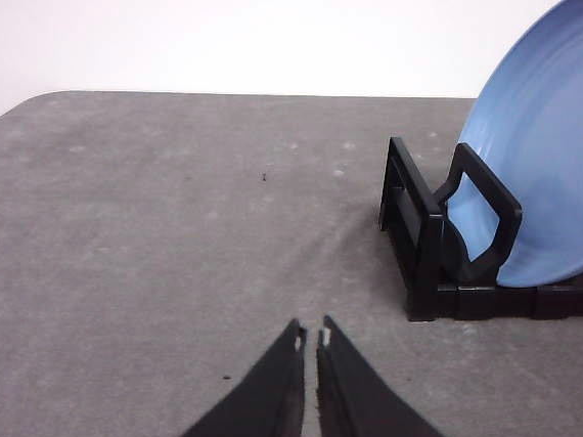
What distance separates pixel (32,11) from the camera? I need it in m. 0.67 meters.
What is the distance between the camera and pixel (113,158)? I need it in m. 0.51 meters.
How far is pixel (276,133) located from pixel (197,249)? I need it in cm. 26 centimeters.
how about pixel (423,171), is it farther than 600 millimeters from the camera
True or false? False.
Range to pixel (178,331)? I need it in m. 0.29 meters.
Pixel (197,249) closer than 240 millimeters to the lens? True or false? False.
